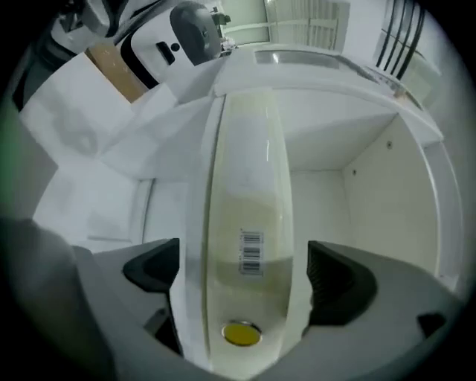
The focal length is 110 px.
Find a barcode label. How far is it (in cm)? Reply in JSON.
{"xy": [251, 239], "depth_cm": 6.2}
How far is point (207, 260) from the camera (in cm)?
6.4
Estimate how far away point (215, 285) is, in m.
0.057
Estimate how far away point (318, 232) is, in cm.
24.0
